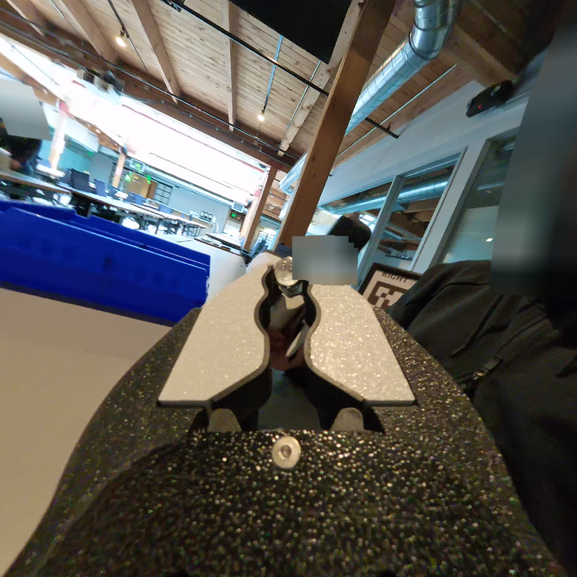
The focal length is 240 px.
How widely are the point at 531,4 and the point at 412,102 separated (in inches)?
52.25

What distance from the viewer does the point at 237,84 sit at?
4130 millimetres

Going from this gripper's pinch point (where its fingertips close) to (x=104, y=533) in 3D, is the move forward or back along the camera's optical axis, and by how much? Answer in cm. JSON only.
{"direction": "back", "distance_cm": 10.4}

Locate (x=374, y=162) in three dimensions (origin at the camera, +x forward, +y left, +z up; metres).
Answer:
(3.709, -1.324, 1.936)

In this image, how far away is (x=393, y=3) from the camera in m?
1.600

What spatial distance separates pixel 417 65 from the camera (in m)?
1.808

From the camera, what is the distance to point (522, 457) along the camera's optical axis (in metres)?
0.206

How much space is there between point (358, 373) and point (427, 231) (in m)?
2.604

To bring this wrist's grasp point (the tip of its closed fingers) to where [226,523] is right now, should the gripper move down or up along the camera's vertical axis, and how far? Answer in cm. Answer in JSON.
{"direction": "down", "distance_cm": 4.9}

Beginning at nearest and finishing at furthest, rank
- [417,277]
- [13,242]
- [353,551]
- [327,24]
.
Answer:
1. [353,551]
2. [13,242]
3. [417,277]
4. [327,24]

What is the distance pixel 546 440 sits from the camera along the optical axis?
20.2 cm

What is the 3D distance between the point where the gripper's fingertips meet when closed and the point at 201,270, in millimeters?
281

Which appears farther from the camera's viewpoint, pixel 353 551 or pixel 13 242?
pixel 13 242

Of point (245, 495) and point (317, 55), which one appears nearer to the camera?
point (245, 495)

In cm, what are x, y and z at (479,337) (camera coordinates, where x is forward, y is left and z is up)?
(29.9, -23.6, -6.0)

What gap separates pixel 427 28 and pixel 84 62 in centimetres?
581.2

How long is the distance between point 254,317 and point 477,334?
0.328 m

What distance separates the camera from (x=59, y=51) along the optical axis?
13.726 feet

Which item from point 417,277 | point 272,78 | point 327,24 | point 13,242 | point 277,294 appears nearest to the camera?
point 277,294

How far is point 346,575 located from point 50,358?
30.5cm

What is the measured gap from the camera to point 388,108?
10.914 feet

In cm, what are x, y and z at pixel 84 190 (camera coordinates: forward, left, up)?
(374.9, 316.2, 151.9)

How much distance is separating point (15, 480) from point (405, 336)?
0.221 meters

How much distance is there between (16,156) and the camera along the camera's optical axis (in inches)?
90.69

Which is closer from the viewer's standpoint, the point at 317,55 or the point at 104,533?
the point at 104,533

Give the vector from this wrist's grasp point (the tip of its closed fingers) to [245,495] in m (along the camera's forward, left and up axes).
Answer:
(-0.100, 0.008, -0.047)

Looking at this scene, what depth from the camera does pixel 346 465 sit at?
1.89 inches
